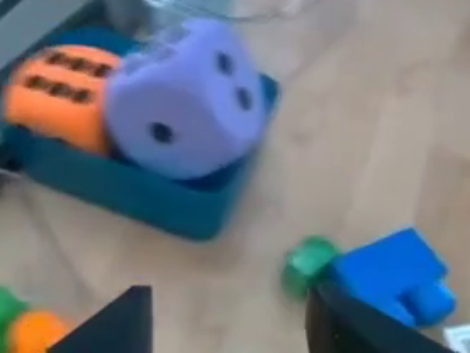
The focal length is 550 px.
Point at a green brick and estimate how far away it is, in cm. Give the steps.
Pixel: (309, 258)
Opposite edges: (285, 290), (325, 240)
Size in pixels = √((325 − 285)² + (290 − 240)²) = 64 px
Actual size ≈ 4.2 cm
Depth = focal length × actual size ÷ size in pixels = 550 × 4.2 ÷ 64 = 36.1 cm
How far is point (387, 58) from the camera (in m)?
0.523
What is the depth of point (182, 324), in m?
0.353
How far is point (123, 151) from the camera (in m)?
0.372
